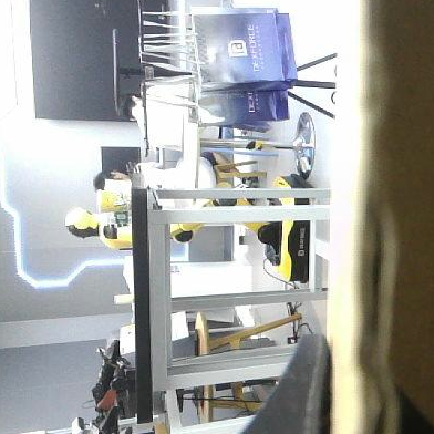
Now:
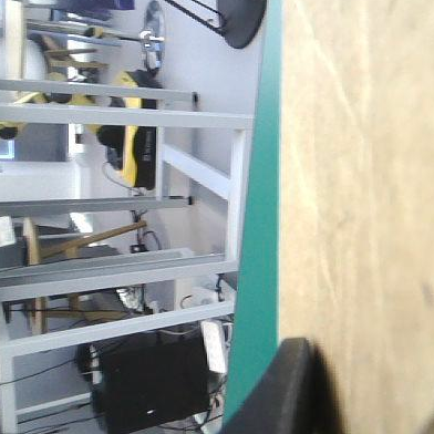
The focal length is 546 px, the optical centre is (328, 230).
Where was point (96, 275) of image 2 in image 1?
[257, 364]
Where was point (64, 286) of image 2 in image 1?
[229, 374]
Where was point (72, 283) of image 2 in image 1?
[236, 372]
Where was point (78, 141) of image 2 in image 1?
[241, 242]
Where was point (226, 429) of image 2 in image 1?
on the gripper
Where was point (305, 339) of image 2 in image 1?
moved
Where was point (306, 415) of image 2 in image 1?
on the gripper
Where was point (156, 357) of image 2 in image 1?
out of view
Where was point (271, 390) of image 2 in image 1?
on the gripper
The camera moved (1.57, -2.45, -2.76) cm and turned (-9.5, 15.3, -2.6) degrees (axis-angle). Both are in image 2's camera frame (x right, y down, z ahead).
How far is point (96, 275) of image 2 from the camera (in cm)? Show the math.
Match in image 1: (257, 364)
Lens distortion: small
With the camera's turn undone = (257, 364) rotated by (9.5, -15.3, 2.6) degrees = (99, 270)
Shift in y = 270 - 275 = -5 px, too small to triangulate
Depth ~ 231.5 cm
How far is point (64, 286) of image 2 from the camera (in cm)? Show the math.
Match in image 1: (229, 374)
Lens distortion: small
With the camera's turn undone = (229, 374) rotated by (9.5, -15.3, 2.6) degrees = (67, 280)
Shift in y = 280 - 286 = -6 px, too small to triangulate
Depth ~ 221.1 cm
